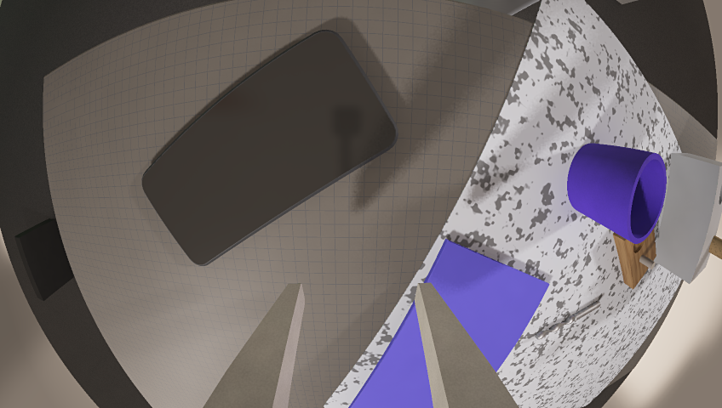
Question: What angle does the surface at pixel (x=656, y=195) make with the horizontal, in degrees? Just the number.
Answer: 89

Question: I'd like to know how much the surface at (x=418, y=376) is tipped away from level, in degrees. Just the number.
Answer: 10

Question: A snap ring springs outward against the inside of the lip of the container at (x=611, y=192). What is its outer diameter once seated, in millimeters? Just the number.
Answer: 52

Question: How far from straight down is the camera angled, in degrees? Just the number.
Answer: 17

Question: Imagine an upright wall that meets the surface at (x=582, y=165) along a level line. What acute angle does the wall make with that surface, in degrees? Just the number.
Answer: 3

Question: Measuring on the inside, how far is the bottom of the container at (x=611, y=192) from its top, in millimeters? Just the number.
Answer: 54

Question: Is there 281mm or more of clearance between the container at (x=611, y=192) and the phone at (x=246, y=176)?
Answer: no

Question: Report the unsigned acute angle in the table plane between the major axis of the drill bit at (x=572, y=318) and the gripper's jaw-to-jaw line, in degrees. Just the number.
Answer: 12

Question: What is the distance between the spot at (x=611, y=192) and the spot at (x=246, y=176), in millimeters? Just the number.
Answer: 213

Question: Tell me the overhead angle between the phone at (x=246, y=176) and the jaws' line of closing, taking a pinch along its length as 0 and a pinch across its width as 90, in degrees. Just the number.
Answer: 31

